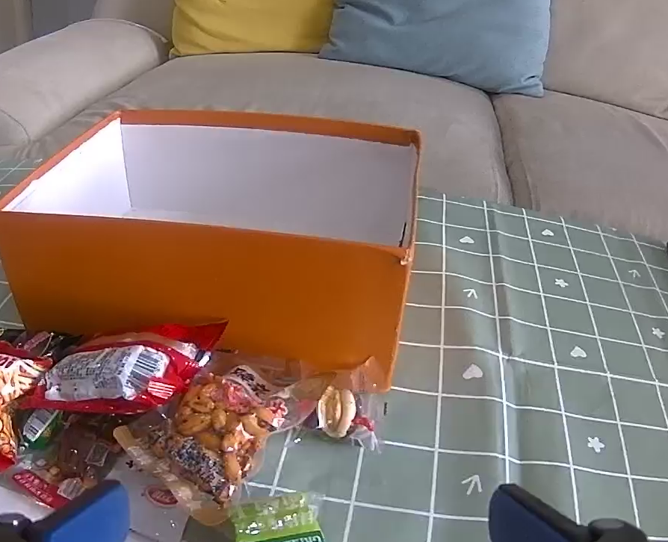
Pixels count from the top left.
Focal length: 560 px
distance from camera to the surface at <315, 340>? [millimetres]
356

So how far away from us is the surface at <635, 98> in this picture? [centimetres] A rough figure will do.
102

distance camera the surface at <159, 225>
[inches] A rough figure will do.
13

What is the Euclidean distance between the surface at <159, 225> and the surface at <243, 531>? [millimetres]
185

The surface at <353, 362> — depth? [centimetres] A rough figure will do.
36

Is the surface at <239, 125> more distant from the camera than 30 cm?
Yes

